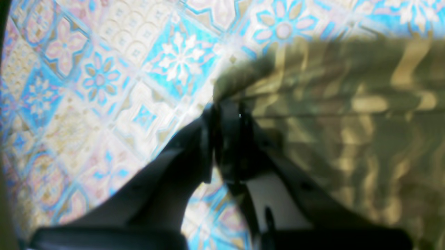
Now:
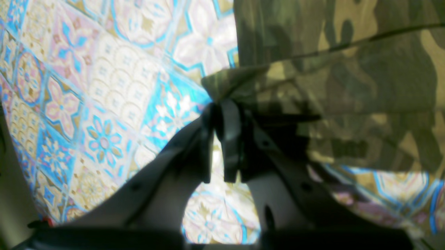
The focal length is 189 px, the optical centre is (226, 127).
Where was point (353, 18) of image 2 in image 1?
out of view
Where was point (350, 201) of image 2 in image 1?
out of view
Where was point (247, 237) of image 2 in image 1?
out of view
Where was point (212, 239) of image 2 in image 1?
out of view
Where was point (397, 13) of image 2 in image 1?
out of view
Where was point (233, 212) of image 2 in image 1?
out of view
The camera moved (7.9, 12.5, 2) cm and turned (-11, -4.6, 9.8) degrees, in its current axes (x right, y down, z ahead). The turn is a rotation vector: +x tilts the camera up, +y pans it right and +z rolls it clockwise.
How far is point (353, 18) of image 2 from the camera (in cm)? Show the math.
Same point in image 1: out of view, so can't triangulate
Depth by eye ~ 12.7 cm
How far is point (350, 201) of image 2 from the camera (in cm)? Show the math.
Same point in image 1: out of view, so can't triangulate
Depth by eye ~ 14.7 cm
